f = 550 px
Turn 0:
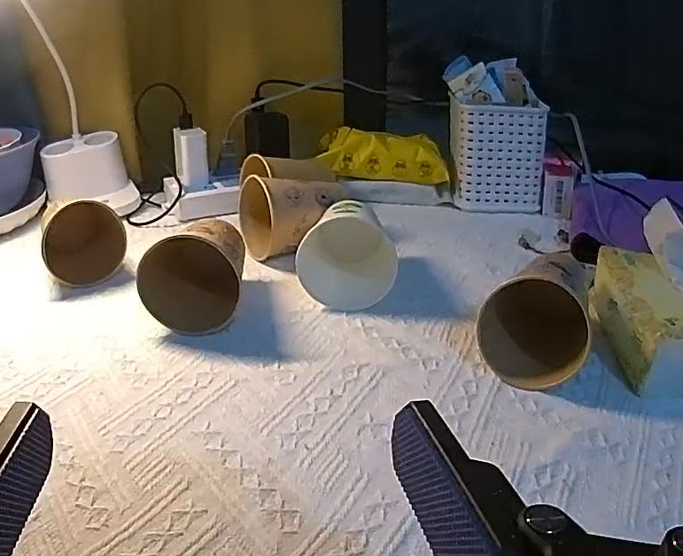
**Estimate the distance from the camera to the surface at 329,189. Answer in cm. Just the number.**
46.7

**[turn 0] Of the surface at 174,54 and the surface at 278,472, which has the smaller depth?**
surface at 278,472

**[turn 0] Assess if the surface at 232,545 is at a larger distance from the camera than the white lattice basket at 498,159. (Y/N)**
N

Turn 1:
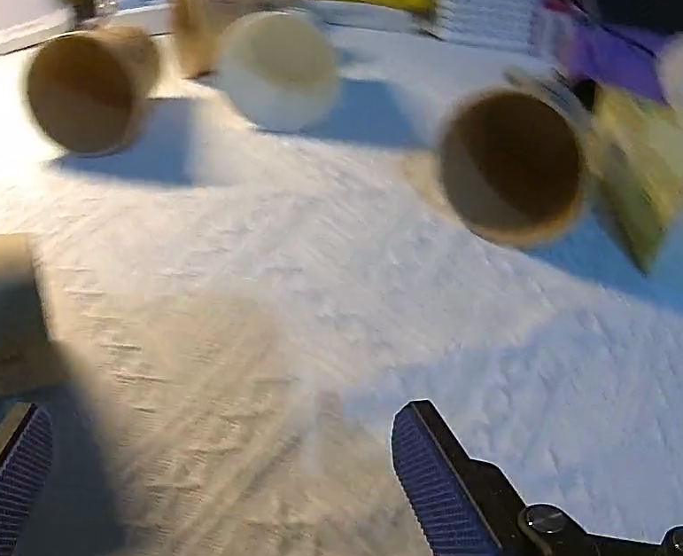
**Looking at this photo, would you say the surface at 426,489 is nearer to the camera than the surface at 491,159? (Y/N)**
Y

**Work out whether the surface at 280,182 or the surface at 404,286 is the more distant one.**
surface at 280,182

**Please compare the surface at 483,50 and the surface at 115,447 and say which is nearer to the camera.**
surface at 115,447

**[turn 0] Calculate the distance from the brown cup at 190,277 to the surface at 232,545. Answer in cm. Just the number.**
19.9

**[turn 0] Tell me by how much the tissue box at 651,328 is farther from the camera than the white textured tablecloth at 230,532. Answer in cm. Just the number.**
7.7

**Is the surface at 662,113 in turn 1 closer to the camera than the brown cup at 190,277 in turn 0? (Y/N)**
Y

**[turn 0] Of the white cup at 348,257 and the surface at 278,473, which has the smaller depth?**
surface at 278,473

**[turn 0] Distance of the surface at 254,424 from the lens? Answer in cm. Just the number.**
29.1

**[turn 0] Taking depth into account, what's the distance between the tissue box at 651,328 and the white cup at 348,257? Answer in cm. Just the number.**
21.4

